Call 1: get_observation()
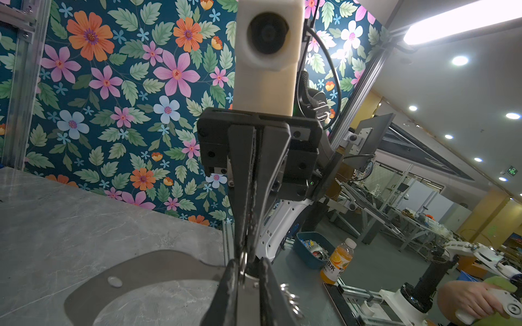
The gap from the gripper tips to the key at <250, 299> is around 2.8cm.
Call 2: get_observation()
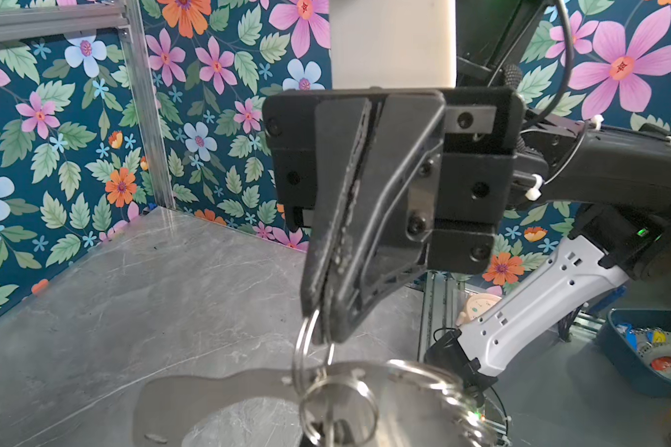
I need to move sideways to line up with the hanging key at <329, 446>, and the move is 0.1cm to the right.
